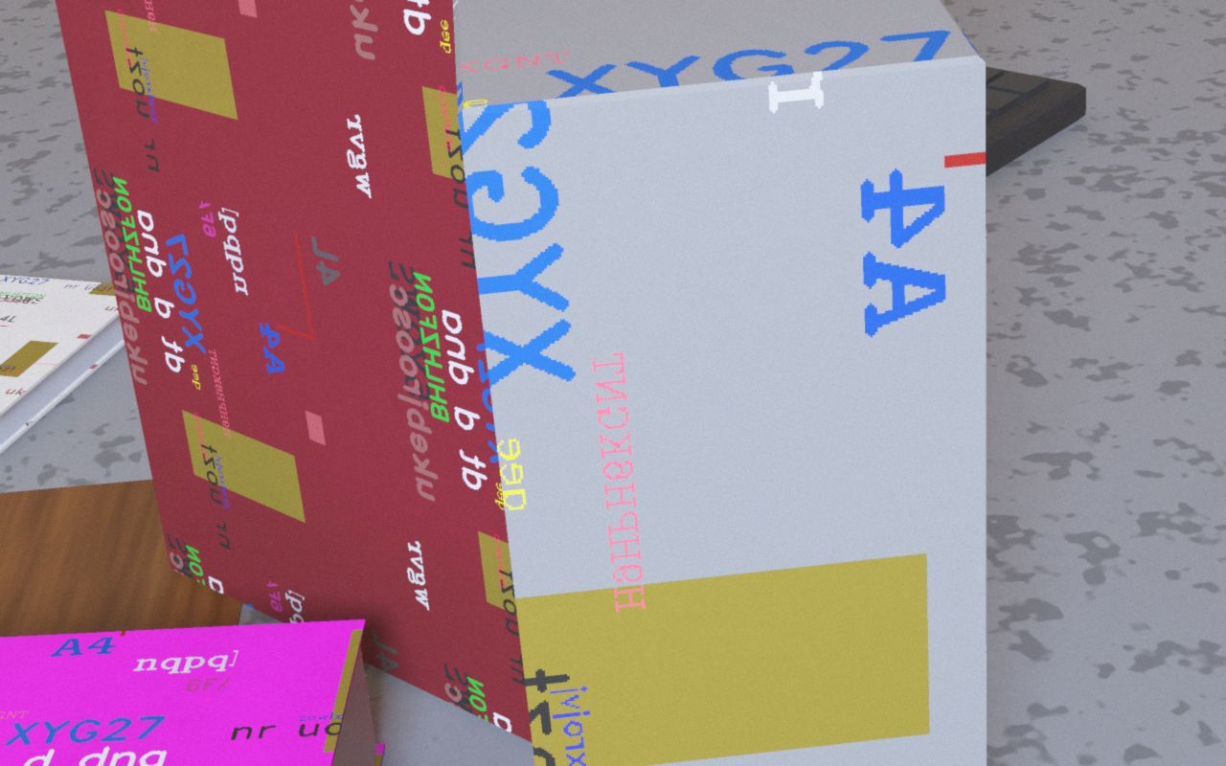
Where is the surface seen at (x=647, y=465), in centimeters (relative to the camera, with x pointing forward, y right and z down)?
(30.5, 0.5, 1.2)

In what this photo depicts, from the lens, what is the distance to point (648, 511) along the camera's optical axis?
30.8 cm

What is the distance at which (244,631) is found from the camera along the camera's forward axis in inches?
18.56

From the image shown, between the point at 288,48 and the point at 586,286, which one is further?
the point at 288,48

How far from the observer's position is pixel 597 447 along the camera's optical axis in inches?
11.93

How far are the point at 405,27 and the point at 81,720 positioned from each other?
15.6 cm

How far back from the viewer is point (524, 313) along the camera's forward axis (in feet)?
0.96

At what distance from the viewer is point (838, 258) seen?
0.29 meters

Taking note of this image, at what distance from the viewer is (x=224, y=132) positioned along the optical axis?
0.47 meters

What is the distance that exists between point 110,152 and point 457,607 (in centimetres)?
13.2

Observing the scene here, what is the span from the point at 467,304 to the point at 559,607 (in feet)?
0.44

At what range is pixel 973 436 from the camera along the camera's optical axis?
30.7 centimetres

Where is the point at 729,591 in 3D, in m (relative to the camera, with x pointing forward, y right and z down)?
(0.315, 0.017, 0.030)

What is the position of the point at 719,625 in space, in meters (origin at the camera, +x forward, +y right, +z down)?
(0.318, 0.015, 0.035)

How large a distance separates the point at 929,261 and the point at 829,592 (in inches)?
2.08

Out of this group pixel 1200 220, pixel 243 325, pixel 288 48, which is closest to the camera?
pixel 288 48

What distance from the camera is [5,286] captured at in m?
0.70

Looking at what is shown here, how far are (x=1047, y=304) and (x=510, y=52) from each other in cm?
39.0

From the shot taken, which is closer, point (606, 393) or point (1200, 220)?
point (606, 393)

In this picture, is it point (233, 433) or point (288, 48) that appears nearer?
point (288, 48)

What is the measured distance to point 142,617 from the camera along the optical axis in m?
0.54

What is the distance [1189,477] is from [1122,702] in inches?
3.97

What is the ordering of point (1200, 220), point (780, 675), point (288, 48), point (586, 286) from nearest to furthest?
point (586, 286), point (780, 675), point (288, 48), point (1200, 220)
